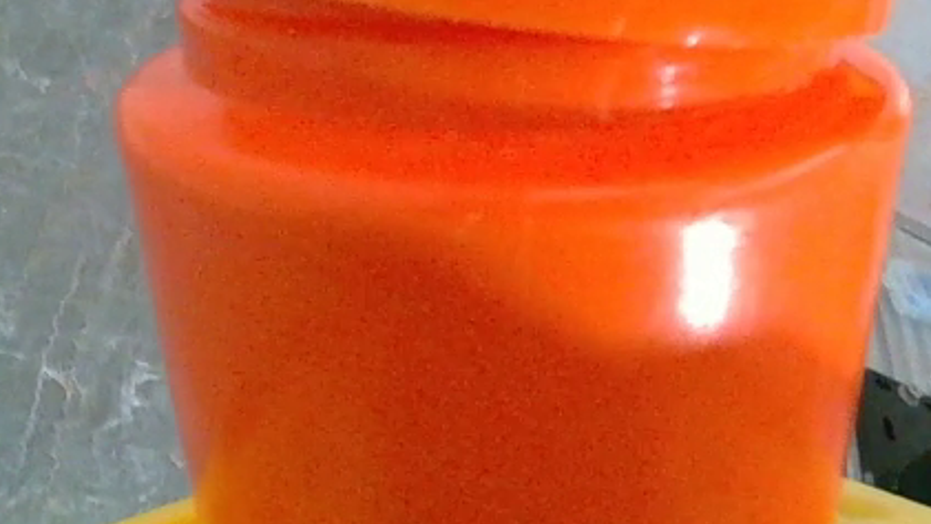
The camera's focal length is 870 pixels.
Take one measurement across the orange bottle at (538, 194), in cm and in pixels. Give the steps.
True size ≈ 4.6 cm
Edges: (136, 194), (892, 194)
Size in pixels = 892 - 136 = 756 px
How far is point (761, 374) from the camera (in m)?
0.05
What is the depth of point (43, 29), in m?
0.45
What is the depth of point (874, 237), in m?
0.05
